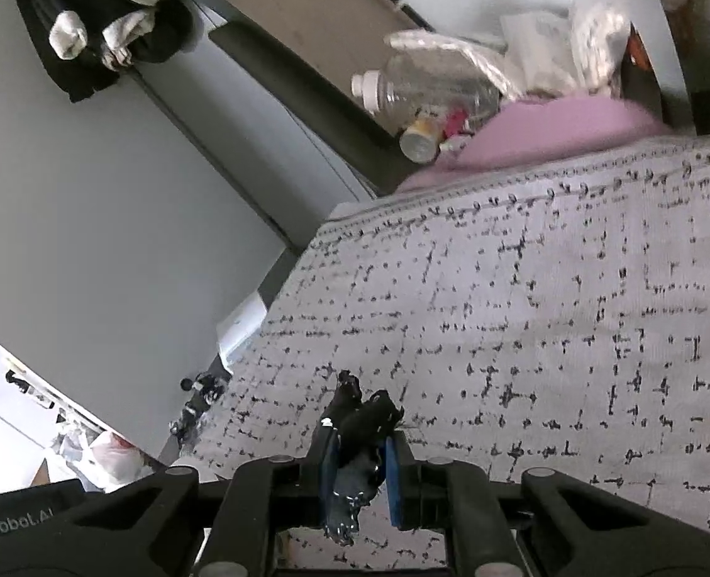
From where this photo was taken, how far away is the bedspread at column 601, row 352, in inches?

Approx. 11.5 in.

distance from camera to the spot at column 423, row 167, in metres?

Approx. 0.752 m.

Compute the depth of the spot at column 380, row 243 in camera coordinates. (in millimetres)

Approx. 549 mm.

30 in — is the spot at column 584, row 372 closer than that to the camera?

Yes.

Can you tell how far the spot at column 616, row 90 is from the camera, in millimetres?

Approx. 515 mm.

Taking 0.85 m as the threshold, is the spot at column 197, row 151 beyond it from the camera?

Yes.

